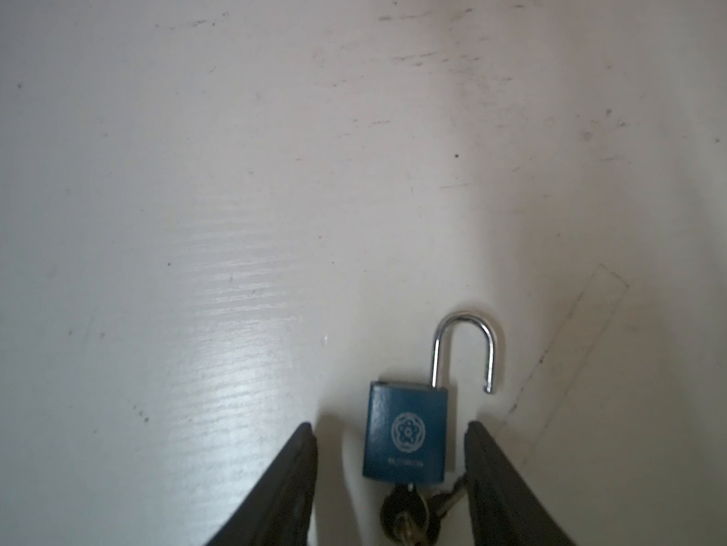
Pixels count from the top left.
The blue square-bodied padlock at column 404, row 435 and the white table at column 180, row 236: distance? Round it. ~10 cm
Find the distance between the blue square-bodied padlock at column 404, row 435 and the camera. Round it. It's roughly 9 cm from the lens.
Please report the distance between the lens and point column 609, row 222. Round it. Close to 10 cm.
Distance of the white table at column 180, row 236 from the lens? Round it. About 12 cm from the camera.
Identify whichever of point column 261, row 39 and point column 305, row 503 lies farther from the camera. Looks like point column 261, row 39.
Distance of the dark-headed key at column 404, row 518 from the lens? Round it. 9 cm from the camera.
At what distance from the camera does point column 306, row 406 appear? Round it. About 11 cm.
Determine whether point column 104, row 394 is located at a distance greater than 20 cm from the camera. no
